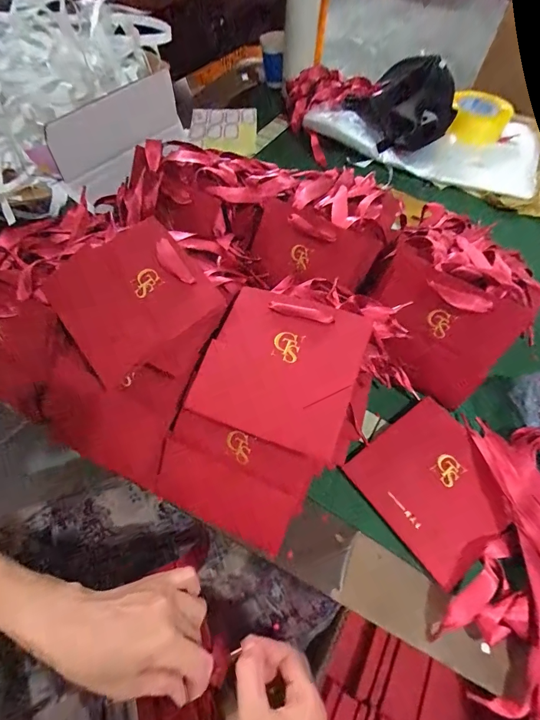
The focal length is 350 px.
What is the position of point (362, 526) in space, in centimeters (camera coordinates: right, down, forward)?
(9.4, 16.9, 35.0)

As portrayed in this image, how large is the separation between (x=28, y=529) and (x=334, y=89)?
884mm

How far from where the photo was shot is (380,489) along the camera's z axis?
35.7 cm

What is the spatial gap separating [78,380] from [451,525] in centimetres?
43.9

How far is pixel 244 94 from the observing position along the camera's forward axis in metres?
0.788

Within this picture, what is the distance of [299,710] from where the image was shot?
0.266m

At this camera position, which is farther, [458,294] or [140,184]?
[140,184]

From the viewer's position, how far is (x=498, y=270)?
14.00 inches

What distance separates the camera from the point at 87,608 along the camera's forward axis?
271mm

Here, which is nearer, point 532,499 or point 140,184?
point 532,499

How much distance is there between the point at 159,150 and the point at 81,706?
2.043 ft

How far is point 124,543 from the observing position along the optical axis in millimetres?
411

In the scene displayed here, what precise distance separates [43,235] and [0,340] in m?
0.134

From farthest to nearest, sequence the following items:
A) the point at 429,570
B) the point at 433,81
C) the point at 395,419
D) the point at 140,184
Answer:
the point at 433,81, the point at 140,184, the point at 395,419, the point at 429,570

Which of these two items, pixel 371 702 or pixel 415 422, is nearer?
pixel 415 422

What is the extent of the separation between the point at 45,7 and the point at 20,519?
589 mm

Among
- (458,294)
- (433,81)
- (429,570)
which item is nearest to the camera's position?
(429,570)

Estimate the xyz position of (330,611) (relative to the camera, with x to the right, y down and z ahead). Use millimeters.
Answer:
(64, 267, 365)

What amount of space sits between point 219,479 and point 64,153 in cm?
41.0

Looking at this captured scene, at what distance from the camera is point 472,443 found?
0.380m

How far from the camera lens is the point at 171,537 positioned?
418mm

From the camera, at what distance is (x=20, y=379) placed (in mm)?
413

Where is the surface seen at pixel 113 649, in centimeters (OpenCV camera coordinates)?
(-11.4, 21.1, 25.2)
